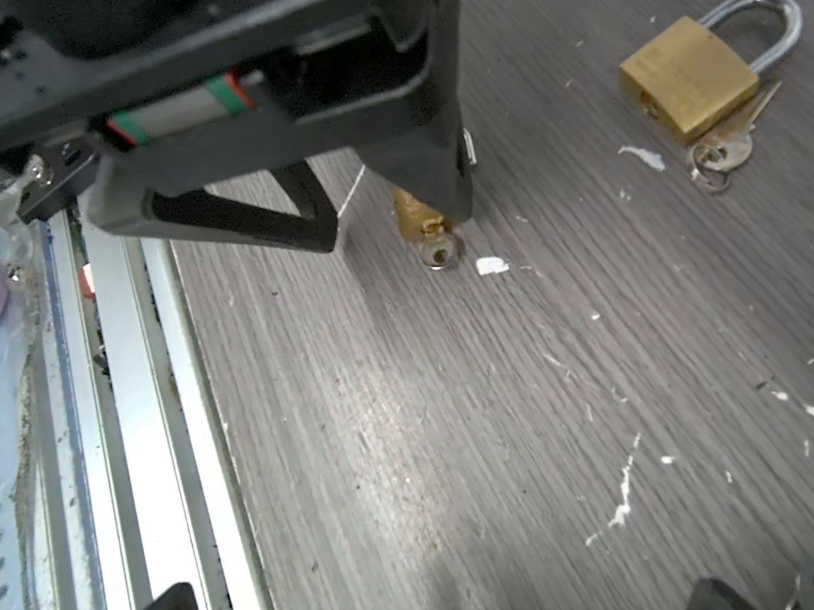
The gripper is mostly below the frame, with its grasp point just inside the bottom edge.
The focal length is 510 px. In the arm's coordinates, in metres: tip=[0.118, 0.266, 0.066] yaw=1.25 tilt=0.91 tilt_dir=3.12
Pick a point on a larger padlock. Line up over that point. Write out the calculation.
Larger padlock: at (688, 81)
Spot straight below the gripper: (513, 582)
Offset right in the picture ~ 0.067 m
Offset up in the picture ~ 0.136 m
Picture right, in the arm's axes = (cos(yaw), sin(yaw)) = (cos(1.25), sin(1.25)) = (0.315, 0.949)
Picture up, in the arm's axes = (-sin(yaw), cos(yaw)) = (-0.949, 0.315)
Move = offset right * picture right + offset up * picture up = 0.067 * (0.315, 0.949) + 0.136 * (-0.949, 0.315) = (-0.108, 0.106) m
Target = tip + move = (0.118, 0.266) + (-0.108, 0.106) = (0.010, 0.372) m
Length of the move = sqrt((-0.108)**2 + 0.106**2) = 0.151 m
Already lined up (within 0.02 m)? 0.151 >= 0.02, so no
